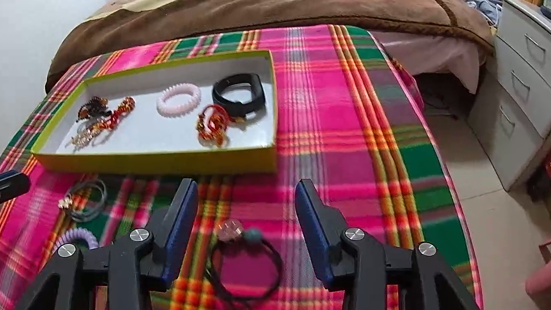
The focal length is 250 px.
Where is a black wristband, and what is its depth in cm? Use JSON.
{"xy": [238, 110], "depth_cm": 24.3}
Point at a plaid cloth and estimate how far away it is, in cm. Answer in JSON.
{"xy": [353, 131], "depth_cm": 21.8}
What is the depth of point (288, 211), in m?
0.17
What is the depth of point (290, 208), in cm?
17.5
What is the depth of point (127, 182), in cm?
21.4
